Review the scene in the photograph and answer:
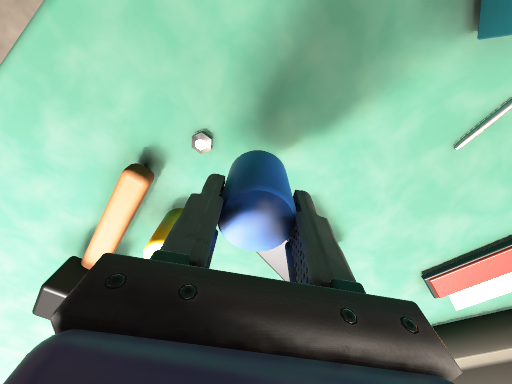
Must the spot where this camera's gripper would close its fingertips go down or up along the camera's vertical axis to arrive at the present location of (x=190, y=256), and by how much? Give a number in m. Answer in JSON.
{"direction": "down", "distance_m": 0.017}

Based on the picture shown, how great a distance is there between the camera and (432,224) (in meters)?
0.274

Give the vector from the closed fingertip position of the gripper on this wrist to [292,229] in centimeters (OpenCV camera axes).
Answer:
(2.0, 1.6, -2.6)

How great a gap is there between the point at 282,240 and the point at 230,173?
0.056 m

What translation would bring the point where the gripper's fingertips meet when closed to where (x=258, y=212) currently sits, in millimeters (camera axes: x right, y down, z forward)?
(1, 6, -31)

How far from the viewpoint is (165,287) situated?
0.057m

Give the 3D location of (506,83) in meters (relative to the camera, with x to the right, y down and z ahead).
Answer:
(0.223, -0.097, 0.200)

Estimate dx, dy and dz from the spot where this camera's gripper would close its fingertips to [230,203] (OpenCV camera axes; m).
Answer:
(-0.014, 0.001, -0.034)

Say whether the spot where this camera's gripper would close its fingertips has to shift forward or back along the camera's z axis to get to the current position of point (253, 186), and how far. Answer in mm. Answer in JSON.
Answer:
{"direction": "back", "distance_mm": 37}

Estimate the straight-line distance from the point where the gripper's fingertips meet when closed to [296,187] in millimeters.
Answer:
109

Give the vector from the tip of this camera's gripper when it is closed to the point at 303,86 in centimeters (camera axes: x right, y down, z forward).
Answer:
(4.3, -10.1, 5.0)

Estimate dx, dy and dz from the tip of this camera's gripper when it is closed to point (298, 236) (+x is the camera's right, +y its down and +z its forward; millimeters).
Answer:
(23, 19, -31)

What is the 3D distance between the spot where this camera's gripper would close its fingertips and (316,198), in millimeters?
126

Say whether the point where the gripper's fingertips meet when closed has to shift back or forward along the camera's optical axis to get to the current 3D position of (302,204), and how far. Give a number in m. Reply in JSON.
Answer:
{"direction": "back", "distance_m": 0.021}

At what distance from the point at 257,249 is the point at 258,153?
67 millimetres

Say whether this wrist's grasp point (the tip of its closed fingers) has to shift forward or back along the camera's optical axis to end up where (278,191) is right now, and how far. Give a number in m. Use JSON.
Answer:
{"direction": "back", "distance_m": 0.035}

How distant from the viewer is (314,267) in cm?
9.0

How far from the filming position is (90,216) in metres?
0.275

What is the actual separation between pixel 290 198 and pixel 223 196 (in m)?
0.037

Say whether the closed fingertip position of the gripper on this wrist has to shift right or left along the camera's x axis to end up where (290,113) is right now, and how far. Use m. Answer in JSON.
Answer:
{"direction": "right", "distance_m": 0.033}
